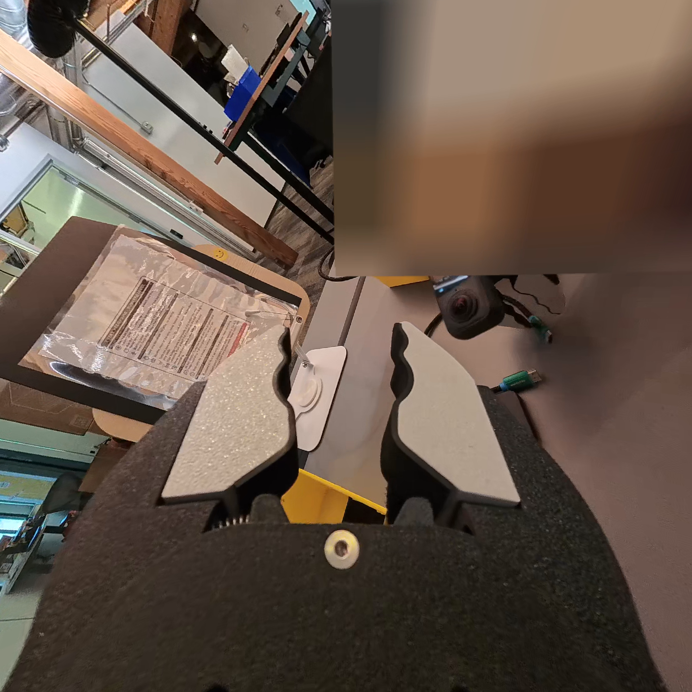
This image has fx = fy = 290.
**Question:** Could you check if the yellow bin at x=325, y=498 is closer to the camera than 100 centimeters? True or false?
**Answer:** True

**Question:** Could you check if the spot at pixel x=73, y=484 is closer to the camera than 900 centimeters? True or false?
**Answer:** True

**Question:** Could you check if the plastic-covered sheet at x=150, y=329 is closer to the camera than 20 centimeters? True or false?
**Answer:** False

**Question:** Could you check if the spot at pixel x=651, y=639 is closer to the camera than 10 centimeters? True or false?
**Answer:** False

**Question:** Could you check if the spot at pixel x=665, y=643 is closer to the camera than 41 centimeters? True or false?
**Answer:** True

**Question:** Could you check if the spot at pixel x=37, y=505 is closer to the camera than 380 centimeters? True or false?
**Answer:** False

